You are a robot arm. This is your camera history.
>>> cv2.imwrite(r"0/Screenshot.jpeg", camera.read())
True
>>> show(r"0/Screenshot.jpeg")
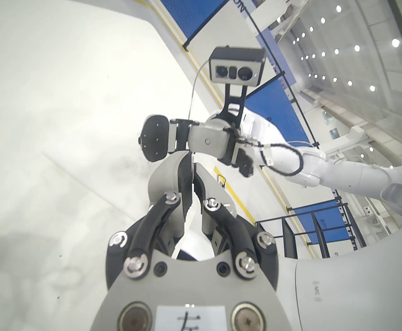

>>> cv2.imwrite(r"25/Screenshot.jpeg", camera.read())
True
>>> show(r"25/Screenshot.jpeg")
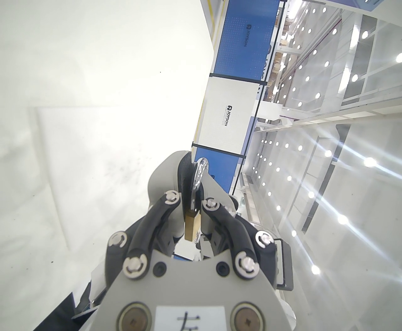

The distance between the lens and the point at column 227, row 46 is 260.5 cm.
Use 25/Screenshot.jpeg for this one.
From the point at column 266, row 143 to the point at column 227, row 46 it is 969.7 cm.
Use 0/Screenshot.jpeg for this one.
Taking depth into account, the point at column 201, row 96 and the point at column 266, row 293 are 262.2 cm apart.
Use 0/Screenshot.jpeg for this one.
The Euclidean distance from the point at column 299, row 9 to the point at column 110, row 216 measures 688.1 cm.
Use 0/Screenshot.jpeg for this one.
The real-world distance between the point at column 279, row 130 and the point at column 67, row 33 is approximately 327.5 cm.
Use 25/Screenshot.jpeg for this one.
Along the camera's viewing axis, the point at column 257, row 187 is 1154.4 cm out.
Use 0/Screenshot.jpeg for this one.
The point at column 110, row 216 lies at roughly 23.5 cm from the camera.
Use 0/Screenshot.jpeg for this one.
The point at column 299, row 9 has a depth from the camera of 396.8 cm.
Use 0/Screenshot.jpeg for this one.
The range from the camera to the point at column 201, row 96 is 240.9 cm.
